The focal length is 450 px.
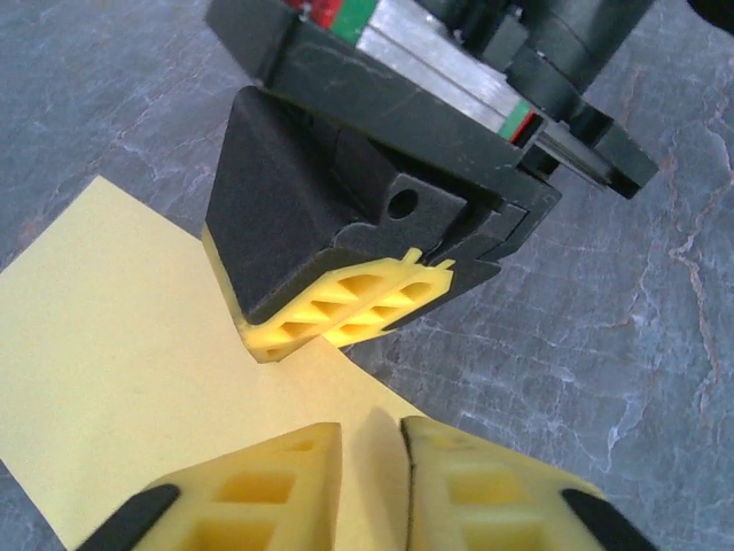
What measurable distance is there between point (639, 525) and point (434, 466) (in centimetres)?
10.0

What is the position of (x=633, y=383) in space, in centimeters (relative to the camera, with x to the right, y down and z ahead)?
(9.0, 3.5, 14.7)

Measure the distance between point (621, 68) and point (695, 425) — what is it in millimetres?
180

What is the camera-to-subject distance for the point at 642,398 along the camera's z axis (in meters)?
0.145

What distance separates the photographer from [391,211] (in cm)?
7.8

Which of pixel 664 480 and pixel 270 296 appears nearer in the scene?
pixel 270 296

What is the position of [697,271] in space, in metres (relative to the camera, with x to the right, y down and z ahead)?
(0.125, -0.002, 0.166)

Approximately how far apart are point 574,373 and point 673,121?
0.139 m

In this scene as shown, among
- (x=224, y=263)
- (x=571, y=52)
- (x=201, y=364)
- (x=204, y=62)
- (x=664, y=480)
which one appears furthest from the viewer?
(x=204, y=62)

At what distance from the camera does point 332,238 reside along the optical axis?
0.247 feet

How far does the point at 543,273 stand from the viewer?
17.2 centimetres

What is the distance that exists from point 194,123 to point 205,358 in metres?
0.136

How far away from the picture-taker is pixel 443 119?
62 mm

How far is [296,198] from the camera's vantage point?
84 millimetres

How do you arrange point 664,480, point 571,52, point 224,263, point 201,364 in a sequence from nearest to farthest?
point 571,52 → point 224,263 → point 664,480 → point 201,364

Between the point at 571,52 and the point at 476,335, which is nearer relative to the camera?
the point at 571,52

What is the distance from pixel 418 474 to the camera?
0.067 m

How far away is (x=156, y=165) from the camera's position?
223 mm

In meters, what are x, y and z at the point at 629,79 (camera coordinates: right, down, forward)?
(0.135, -0.099, 0.225)

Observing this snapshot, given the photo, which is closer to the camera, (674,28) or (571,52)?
(571,52)

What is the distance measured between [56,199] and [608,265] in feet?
0.819

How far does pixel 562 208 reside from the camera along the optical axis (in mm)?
187
